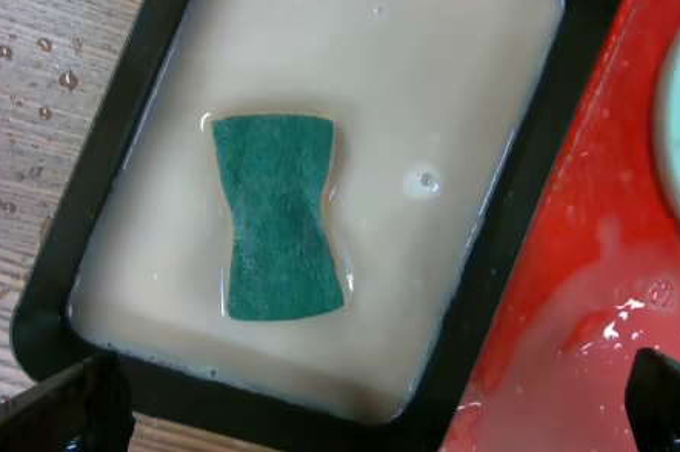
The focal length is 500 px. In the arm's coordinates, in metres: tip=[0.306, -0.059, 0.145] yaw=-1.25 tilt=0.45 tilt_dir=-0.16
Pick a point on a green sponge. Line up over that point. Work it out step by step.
Green sponge: pixel (280, 216)
Where the gripper would land: (309, 256)
Gap right in the image ≈ -0.014 m
Gap up in the image ≈ 0.019 m
Image right, in the arm's axes = (cos(yaw), sin(yaw)) = (cos(-1.25), sin(-1.25)) = (0.315, -0.949)
Image up, in the arm's axes = (-sin(yaw), cos(yaw)) = (0.949, 0.315)
Move = gap right × image right + gap up × image up = -0.014 × (0.315, -0.949) + 0.019 × (0.949, 0.315) = (0.014, 0.019) m
Goal = tip + move = (0.306, -0.059) + (0.014, 0.019) = (0.320, -0.040) m
Length of the move = √(0.014² + 0.019²) = 0.024 m
Lined up to begin with (within 0.02 m)? 0.024 ≥ 0.02, so no
